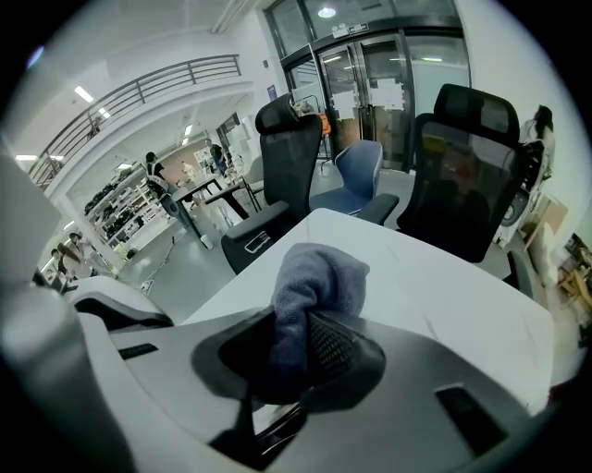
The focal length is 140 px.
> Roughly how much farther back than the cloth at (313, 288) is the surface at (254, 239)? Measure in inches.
29.1 in
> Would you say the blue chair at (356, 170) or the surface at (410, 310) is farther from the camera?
the blue chair at (356, 170)
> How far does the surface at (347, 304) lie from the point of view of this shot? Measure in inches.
3.8 in
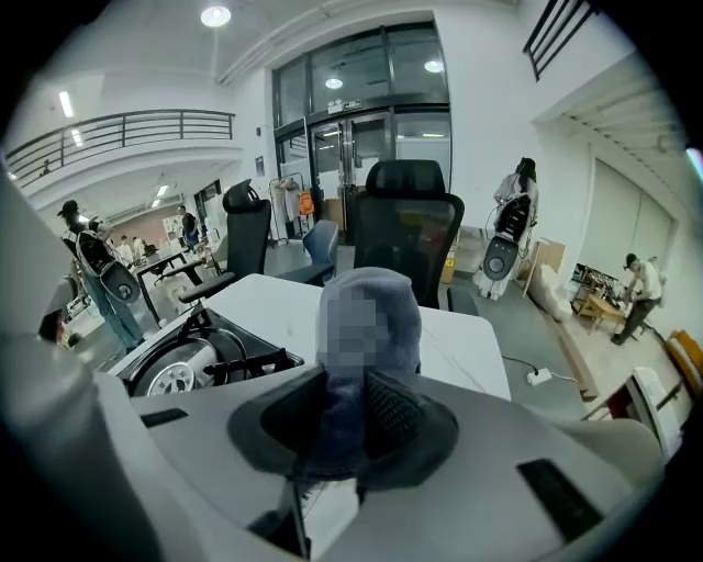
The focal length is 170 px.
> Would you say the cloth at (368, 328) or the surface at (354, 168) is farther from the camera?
the surface at (354, 168)
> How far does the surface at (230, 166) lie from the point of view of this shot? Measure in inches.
131.9 in
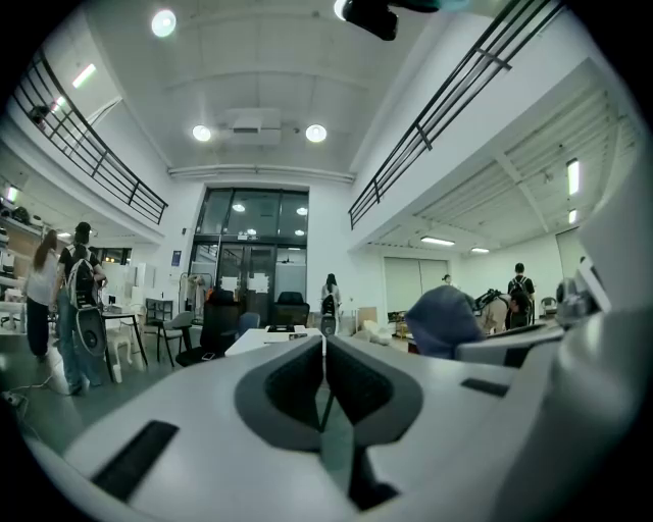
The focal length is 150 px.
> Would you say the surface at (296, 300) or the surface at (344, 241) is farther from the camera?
the surface at (344, 241)
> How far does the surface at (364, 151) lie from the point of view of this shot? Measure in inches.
148.9 in
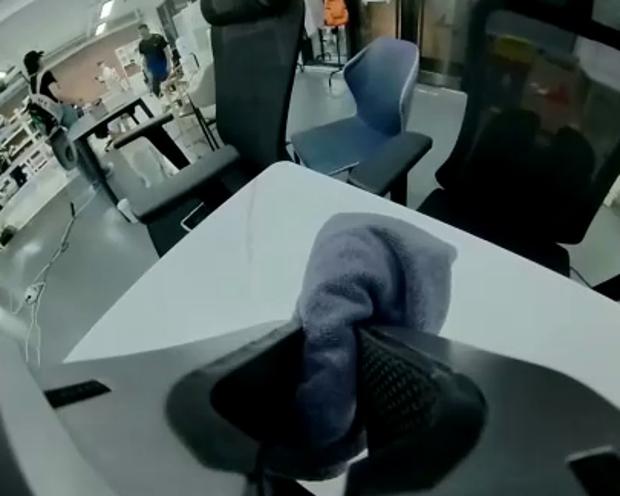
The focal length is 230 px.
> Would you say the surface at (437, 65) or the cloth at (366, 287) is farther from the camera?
the surface at (437, 65)
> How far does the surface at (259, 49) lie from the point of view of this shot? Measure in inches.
18.9 in
